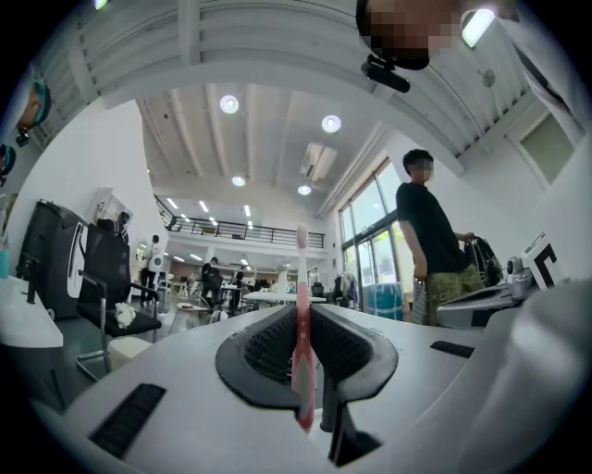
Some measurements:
Estimate depth: the point at (353, 218). In m, please. No need to be exact.
5.1

distance camera the point at (177, 165)
In m, please. No need to be exact.
4.9

distance from camera to the point at (251, 209) in m? No need to be exact.
6.1

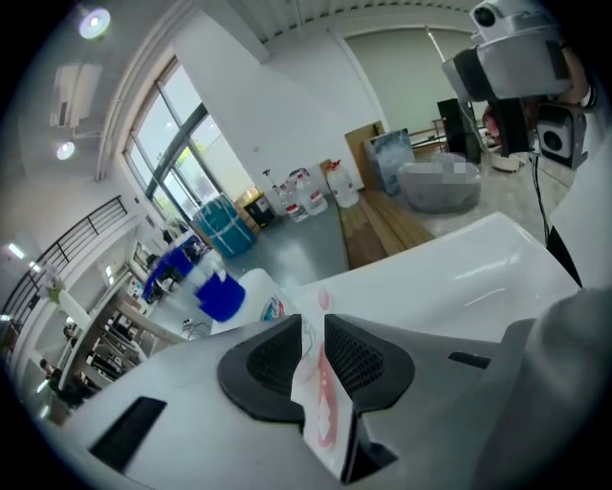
Estimate depth: the point at (311, 233). In m, please. No need to be exact.
1.5

distance camera the point at (308, 150)
In m, please. No need to be exact.
2.0

distance from camera to the point at (407, 125) in m? No need to be exact.
1.6

